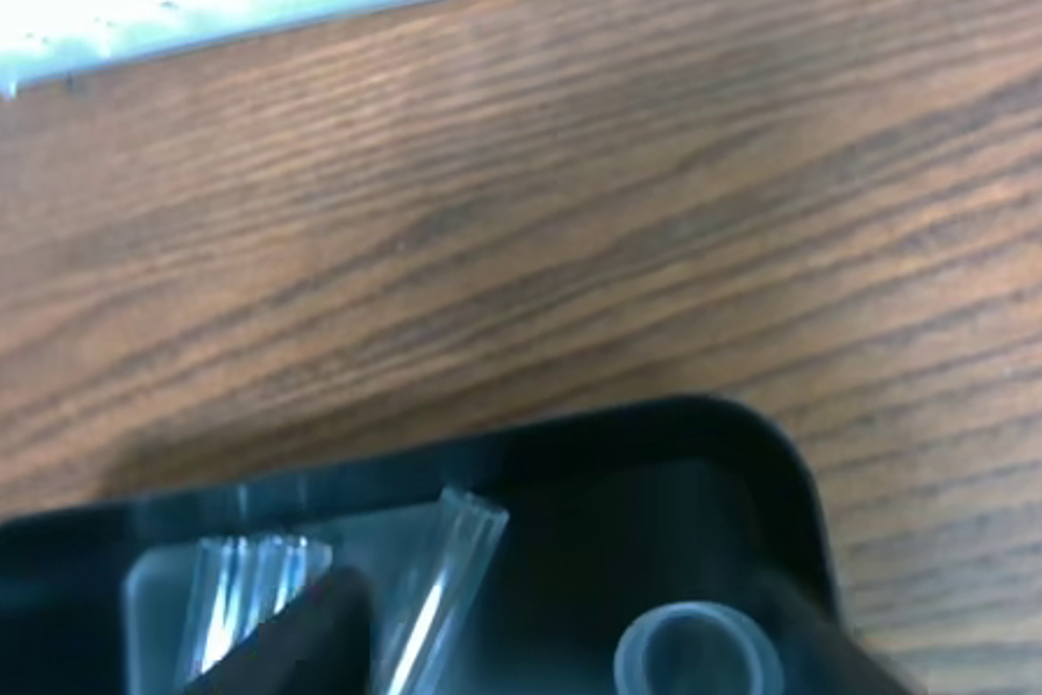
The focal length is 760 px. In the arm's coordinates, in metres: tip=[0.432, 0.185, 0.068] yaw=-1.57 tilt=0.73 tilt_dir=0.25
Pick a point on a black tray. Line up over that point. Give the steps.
Black tray: at (657, 496)
Spot straight below the gripper: (630, 582)
Offset right in the picture: about 0.006 m
Offset up in the picture: about 0.019 m
Picture right, in the arm's axes = (cos(yaw), sin(yaw)) = (cos(-1.57), sin(-1.57)) = (0.001, -1.000)
Picture up, in the arm's axes = (-sin(yaw), cos(yaw)) = (1.000, 0.001)
Move = offset right * picture right + offset up * picture up = 0.006 * (0.001, -1.000) + 0.019 * (1.000, 0.001) = (0.019, -0.006) m
Target = tip + move = (0.432, 0.185) + (0.019, -0.006) = (0.451, 0.179) m
Distance to move = sqrt(0.019^2 + (-0.006)^2) = 0.01992 m
Lined up before moving (within 0.02 m)? 0.01992 < 0.02, so yes
